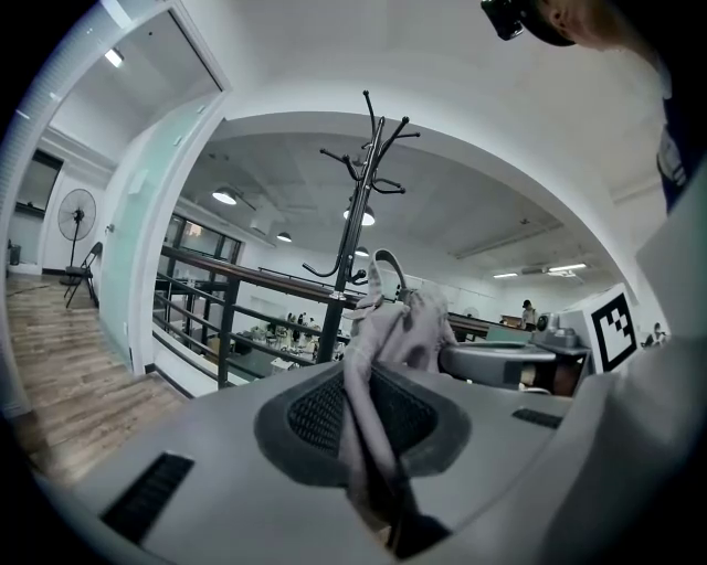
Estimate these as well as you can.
Operator: Measure how far the surface at 301,166 and the rack at 357,226 are from each other. Give it in metres. Roughly is fine.
Robot: 3.4 m
Operator: Any idea how far the surface at 393,170 is from the surface at 303,147, in metres? Roughly is fine.
Robot: 1.6 m
Operator: Between the surface at 303,147 and the rack at 357,226, which is nearer the lens?
Robot: the rack at 357,226
Operator: From where this photo was taken, how far away is the surface at 296,231, in metres? Roughly is fine.
Robot: 5.6 m
Operator: Find the depth of the surface at 303,163. Give it in metres. Roughly is fine.
Robot: 2.8 m
Operator: What depth would a depth sensor at the camera report for the surface at 214,381, in metres? Roughly is fine.
Robot: 0.8 m
Operator: Give me the depth of the surface at 301,166. Give it in metres. Roughly is fine.
Robot: 2.9 m
Operator: How far into the scene is the surface at 267,153, counting from the camera, in metres? Roughly is fine.
Robot: 2.5 m
